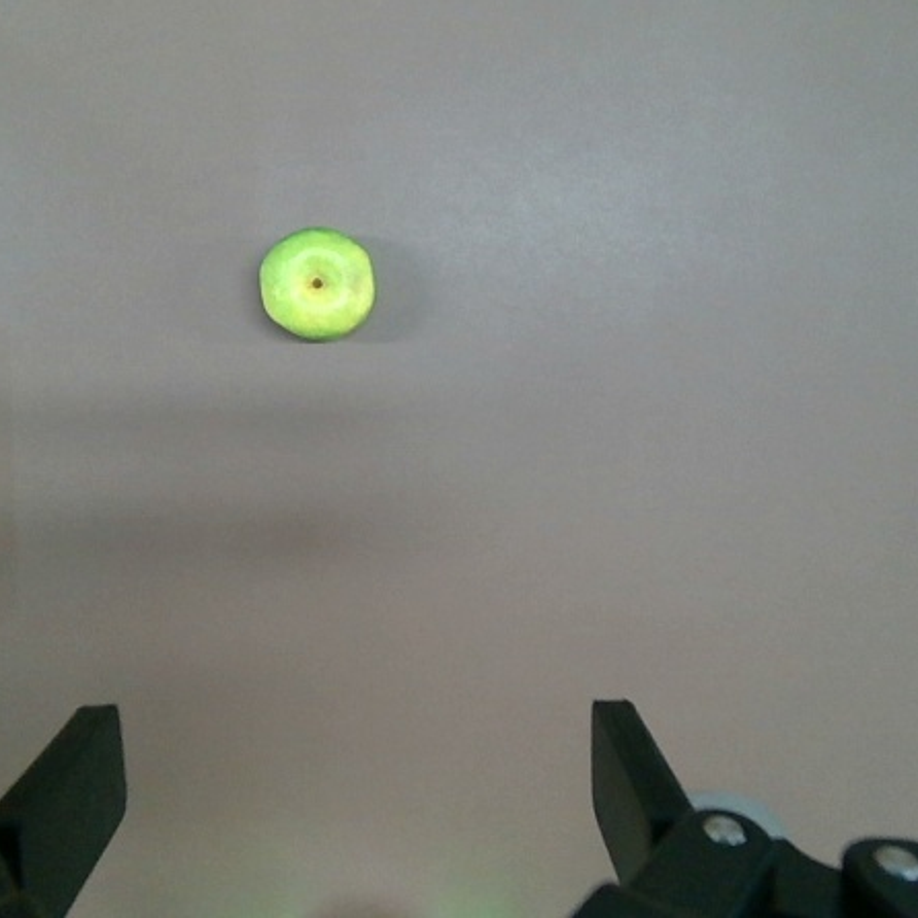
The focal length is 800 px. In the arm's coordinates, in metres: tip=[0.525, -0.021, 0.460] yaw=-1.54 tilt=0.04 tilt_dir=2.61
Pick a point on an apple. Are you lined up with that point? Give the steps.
Apple: at (315, 278)
Going straight down, the gripper lands at: (404, 413)
Error right in the picture ~ -0.057 m
Error up in the picture ~ 0.102 m
Picture right, in the arm's axes = (cos(yaw), sin(yaw)) = (cos(-1.54), sin(-1.54)) = (0.031, -1.000)
Picture up, in the arm's axes = (-sin(yaw), cos(yaw)) = (1.000, 0.031)
Move = error right * picture right + error up * picture up = -0.057 * (0.031, -1.000) + 0.102 * (1.000, 0.031) = (0.100, 0.060) m
New position = tip + move = (0.525, -0.021) + (0.100, 0.060) = (0.625, 0.039) m
Length of the move = sqrt(0.100**2 + 0.060**2) = 0.117 m
Lined up (within 0.02 m)? 0.117 >= 0.02, so no
